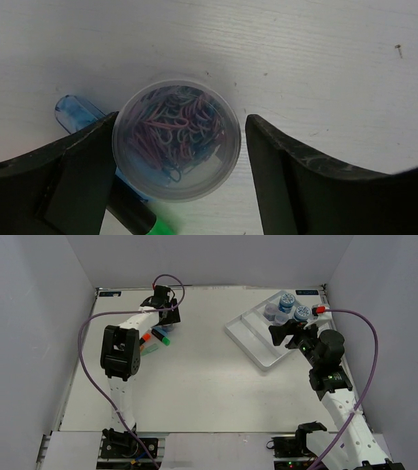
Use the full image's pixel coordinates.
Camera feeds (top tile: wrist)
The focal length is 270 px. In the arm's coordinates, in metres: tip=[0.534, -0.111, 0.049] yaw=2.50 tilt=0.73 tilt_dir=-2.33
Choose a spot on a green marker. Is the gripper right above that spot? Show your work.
Green marker: at (160, 234)
Spot straight below the gripper: (183, 119)
Gap right in the image ~ -0.014 m
Gap up in the image ~ -0.078 m
Image right, in the arm's axes = (cos(yaw), sin(yaw)) = (cos(2.50), sin(2.50)) = (-0.801, 0.598)
Image up, in the arm's axes = (-sin(yaw), cos(yaw)) = (-0.598, -0.801)
Move = gap right * image right + gap up * image up = -0.014 * (-0.801, 0.598) + (-0.078) * (-0.598, -0.801) = (0.058, 0.054) m
New position = tip + move = (0.534, -0.111) + (0.058, 0.054) = (0.592, -0.057) m
Distance to move = sqrt(0.058**2 + 0.054**2) = 0.079 m
Lined up (within 0.02 m)? 0.079 >= 0.02, so no
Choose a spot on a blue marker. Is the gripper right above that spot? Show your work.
Blue marker: at (71, 111)
Spot straight below the gripper: (183, 119)
Gap right in the image ~ -0.065 m
Gap up in the image ~ 0.003 m
Image right, in the arm's axes = (cos(yaw), sin(yaw)) = (cos(2.50), sin(2.50)) = (-0.801, 0.598)
Image up, in the arm's axes = (-sin(yaw), cos(yaw)) = (-0.598, -0.801)
Move = gap right * image right + gap up * image up = -0.065 * (-0.801, 0.598) + 0.003 * (-0.598, -0.801) = (0.050, -0.041) m
New position = tip + move = (0.534, -0.111) + (0.050, -0.041) = (0.584, -0.152) m
Distance to move = sqrt(0.050**2 + (-0.041)**2) = 0.065 m
Lined up (within 0.02 m)? 0.065 >= 0.02, so no
